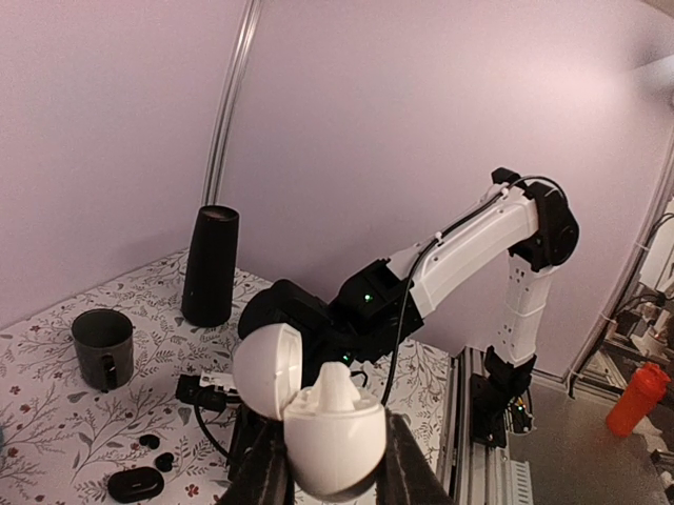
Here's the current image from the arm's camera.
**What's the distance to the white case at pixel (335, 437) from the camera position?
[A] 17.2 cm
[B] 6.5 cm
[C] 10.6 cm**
B

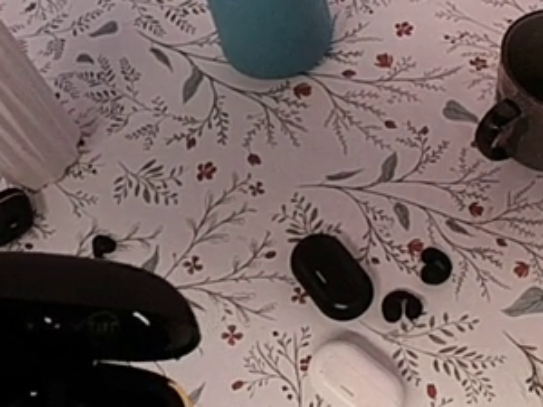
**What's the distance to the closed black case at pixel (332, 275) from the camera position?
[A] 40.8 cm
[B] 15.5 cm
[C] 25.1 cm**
A

